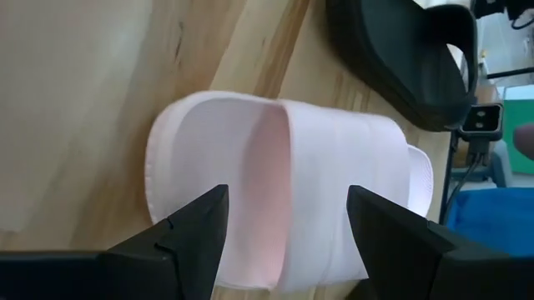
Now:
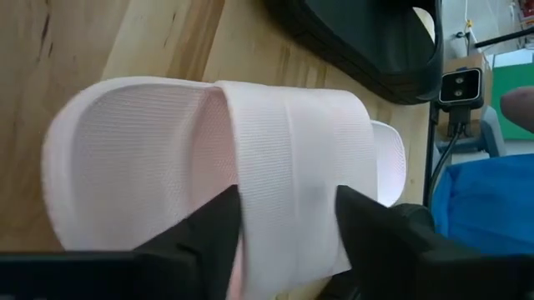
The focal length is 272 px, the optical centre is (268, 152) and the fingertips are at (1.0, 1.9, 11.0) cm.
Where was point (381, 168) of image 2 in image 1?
[413, 186]
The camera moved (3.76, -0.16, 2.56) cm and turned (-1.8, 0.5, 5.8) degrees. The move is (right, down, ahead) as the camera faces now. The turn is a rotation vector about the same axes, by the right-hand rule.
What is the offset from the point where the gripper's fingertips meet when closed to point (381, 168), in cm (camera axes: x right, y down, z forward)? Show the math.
In image 1: (413, 186)
Lens distortion: small
Without the rotation = (413, 186) rotated by (1.8, -0.5, -5.8) degrees = (412, 163)
Parallax in x = 412 − 381 = 31 px
Pixels from centre = 412 − 268 = 144 px
Depth = (focal length × move right − pixels from centre × move ahead) ÷ parallax = (272 × 3.76 − 144 × 2.56) ÷ 31 = (1022.72 − 368.64) ÷ 31 = 654.08 ÷ 31 = 21.1 cm
Right of the camera = (x − centre x) × depth ÷ focal length = (381 − 268) × 21.1 ÷ 272 = 8.8 cm
Down from the camera = (y − centre y) × depth ÷ focal length = (168 − 152) × 21.1 ÷ 272 = 1.2 cm
Offset = (right, down, depth) − fingertips = (8.8, 1.2, 21.1) − (1.0, 1.9, 11.0) = (7.8, -0.7, 10.1) cm
Would the fingertips close on that exact spot? no
